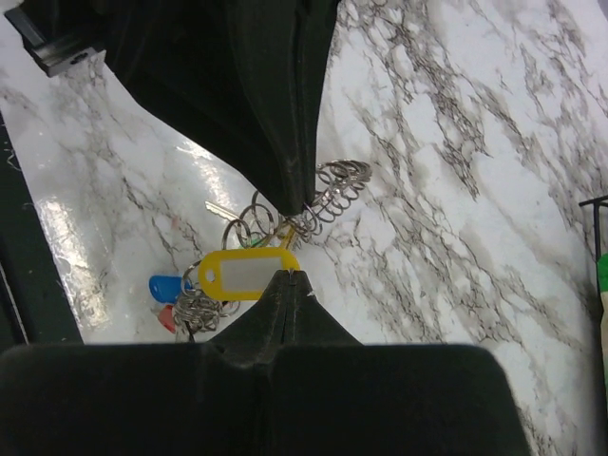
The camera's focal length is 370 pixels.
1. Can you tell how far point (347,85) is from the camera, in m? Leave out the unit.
0.373
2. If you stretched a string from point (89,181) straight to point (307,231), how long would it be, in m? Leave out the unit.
0.181
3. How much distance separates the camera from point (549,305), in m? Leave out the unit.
0.385
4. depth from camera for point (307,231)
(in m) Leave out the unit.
0.327
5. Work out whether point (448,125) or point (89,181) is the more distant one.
point (448,125)
